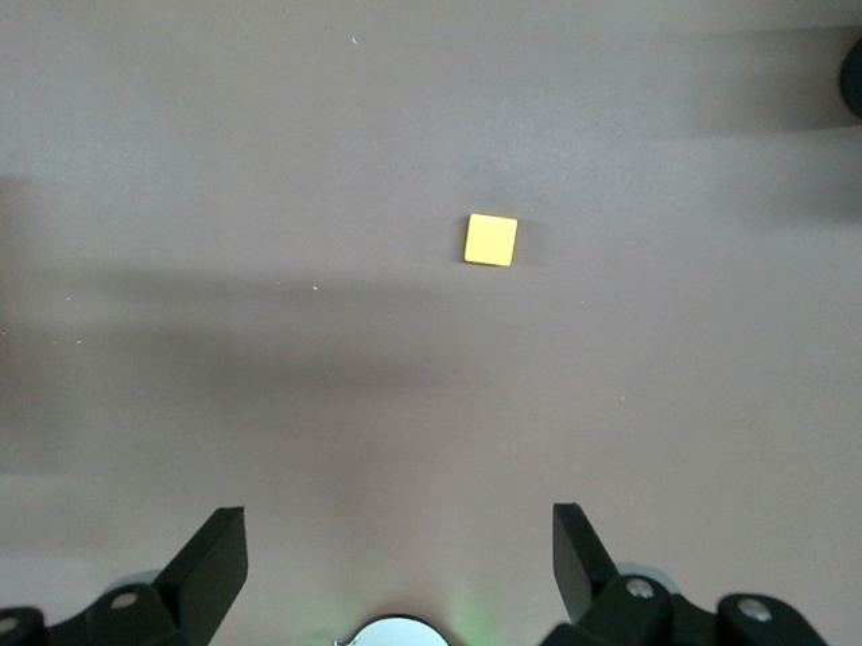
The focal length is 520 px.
The distance from the fingertips to the yellow block at column 489, row 232 is 42.9 cm.
